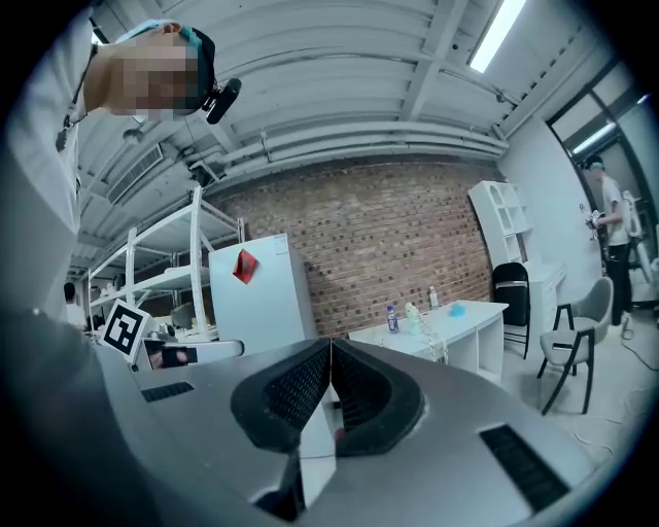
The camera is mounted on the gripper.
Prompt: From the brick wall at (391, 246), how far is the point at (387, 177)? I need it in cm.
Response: roughly 78 cm

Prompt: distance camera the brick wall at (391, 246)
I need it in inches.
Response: 56 in from the camera.

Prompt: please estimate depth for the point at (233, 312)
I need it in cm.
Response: Close to 76 cm.

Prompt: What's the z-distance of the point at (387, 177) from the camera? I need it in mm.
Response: It's about 1510 mm away.

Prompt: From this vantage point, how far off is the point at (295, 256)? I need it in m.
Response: Its depth is about 0.98 m.

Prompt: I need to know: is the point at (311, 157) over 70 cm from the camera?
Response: yes

